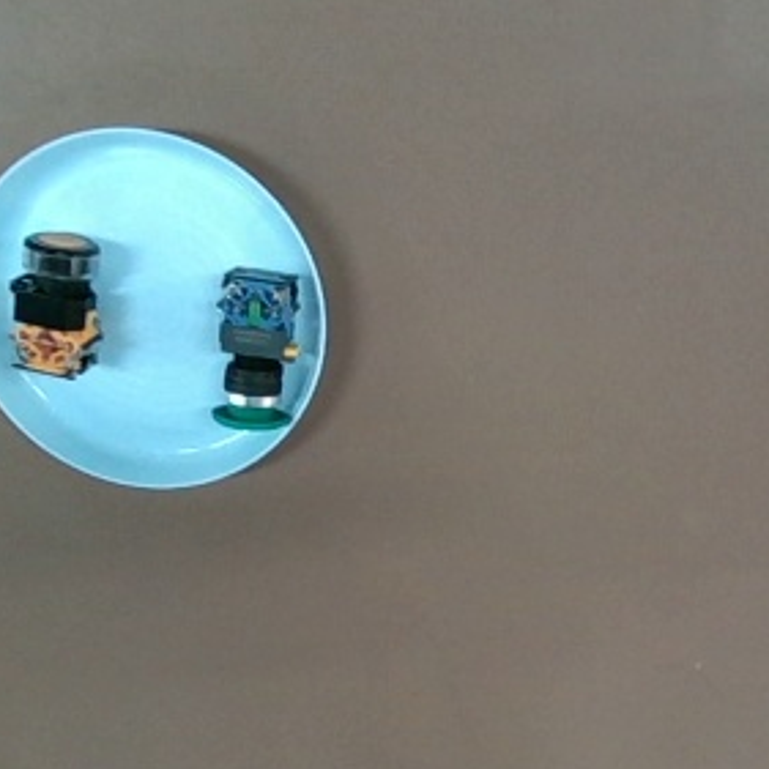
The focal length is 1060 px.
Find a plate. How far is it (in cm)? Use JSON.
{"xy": [151, 184], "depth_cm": 52.7}
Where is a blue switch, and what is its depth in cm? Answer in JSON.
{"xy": [258, 343], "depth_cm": 52.5}
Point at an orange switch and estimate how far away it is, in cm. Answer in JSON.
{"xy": [53, 310], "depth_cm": 51.9}
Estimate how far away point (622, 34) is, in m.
0.507
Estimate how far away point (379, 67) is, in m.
0.512
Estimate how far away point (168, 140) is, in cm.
50.8
